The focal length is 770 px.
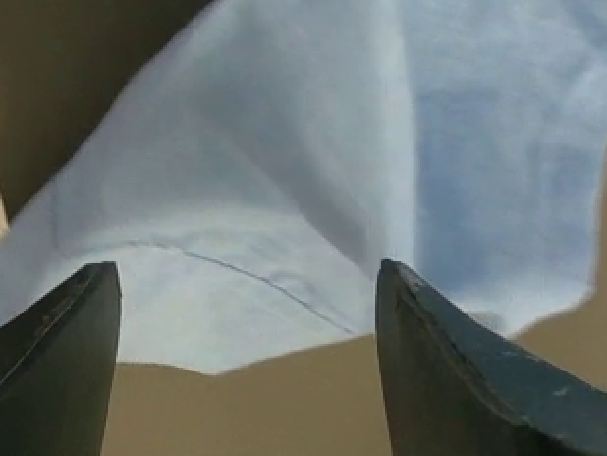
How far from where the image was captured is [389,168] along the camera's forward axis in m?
0.188

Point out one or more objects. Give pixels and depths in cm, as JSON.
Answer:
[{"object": "cuff", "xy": [248, 282], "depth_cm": 21.3}]

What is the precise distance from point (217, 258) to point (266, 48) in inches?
2.47

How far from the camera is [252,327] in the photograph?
22.9cm

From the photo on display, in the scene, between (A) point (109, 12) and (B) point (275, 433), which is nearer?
(A) point (109, 12)

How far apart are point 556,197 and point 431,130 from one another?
45 mm

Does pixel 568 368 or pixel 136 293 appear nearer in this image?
pixel 136 293

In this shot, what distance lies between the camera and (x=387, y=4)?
6.71 inches

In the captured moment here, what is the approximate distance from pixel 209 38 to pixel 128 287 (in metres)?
0.075

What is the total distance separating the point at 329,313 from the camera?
0.227 metres

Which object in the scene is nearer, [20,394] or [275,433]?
[20,394]

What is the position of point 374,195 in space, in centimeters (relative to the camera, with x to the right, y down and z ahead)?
(1.7, -0.8, 18.9)

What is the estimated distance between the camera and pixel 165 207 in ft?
0.606

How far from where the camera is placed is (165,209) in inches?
7.27

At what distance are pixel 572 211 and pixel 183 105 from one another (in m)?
0.119

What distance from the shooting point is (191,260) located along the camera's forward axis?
202mm

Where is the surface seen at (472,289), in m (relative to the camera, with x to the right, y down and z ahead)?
(0.049, 0.018, 0.232)

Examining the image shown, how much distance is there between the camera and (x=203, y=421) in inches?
10.74
